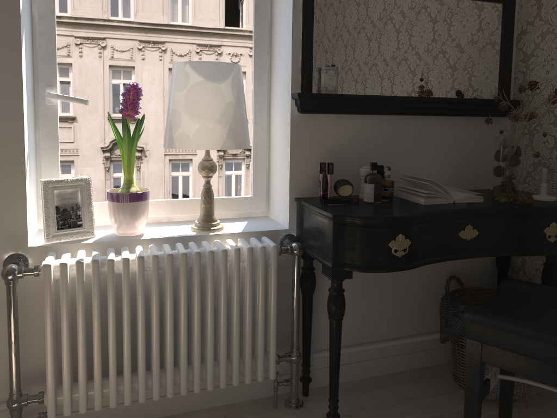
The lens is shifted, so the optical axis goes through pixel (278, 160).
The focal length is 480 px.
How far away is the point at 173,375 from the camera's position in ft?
5.52

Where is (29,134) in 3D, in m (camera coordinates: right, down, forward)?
(-0.88, -0.09, 1.69)

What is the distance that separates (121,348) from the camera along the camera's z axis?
177 centimetres

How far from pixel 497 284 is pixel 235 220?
1297 mm

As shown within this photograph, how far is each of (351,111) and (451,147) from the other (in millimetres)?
554

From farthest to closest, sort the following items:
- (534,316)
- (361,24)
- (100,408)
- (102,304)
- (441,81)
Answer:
(441,81) > (361,24) > (102,304) > (100,408) > (534,316)

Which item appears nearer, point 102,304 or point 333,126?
point 102,304

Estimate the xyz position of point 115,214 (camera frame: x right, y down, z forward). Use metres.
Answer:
(-0.60, 0.20, 1.77)

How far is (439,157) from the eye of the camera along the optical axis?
2168 millimetres

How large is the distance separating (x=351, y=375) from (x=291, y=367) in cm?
35

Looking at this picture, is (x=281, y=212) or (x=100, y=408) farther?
(x=281, y=212)

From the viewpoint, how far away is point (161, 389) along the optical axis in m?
1.83

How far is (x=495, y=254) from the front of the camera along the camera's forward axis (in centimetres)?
183

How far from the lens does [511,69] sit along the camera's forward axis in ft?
7.32

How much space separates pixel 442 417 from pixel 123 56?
6.19 feet

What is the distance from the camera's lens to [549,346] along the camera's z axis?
1.25m

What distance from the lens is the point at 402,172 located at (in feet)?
6.92

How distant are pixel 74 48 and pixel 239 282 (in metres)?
1.10

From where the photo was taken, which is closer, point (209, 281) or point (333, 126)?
point (209, 281)

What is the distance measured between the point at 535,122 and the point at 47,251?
6.80 ft

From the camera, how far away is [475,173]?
2.25 meters

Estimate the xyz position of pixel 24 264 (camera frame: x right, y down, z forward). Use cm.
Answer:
(-86, 35, 163)

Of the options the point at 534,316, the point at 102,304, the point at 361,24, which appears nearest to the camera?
the point at 534,316
